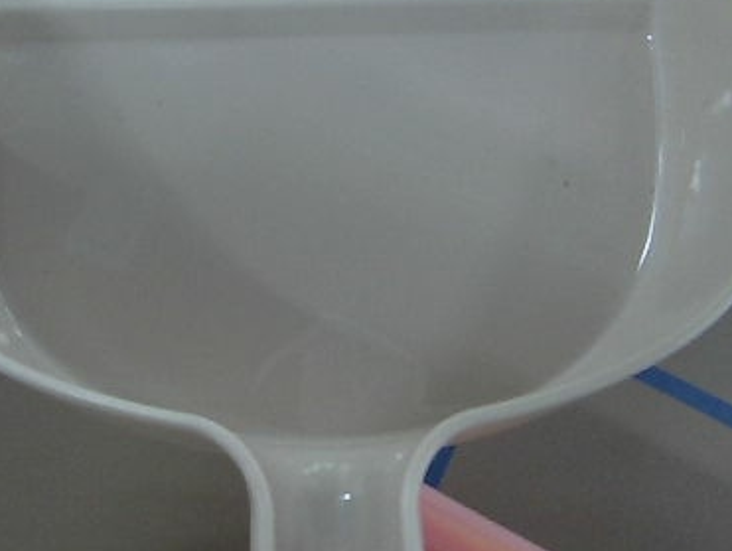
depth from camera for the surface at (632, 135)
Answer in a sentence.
Relative to the camera, the surface at (632, 135) sits at a depth of 0.251 metres.

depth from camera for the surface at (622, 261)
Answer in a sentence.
Relative to the camera, the surface at (622, 261) sits at a depth of 0.237 metres.

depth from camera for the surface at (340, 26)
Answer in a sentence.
Relative to the camera, the surface at (340, 26) sits at a depth of 0.245 metres.

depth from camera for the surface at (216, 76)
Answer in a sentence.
Relative to the camera, the surface at (216, 76) sits at a depth of 0.241 metres.

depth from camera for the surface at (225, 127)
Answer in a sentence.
Relative to the camera, the surface at (225, 127) sits at a depth of 0.239 metres.

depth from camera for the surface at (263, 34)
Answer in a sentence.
Relative to the camera, the surface at (263, 34) sits at a depth of 0.244 metres.

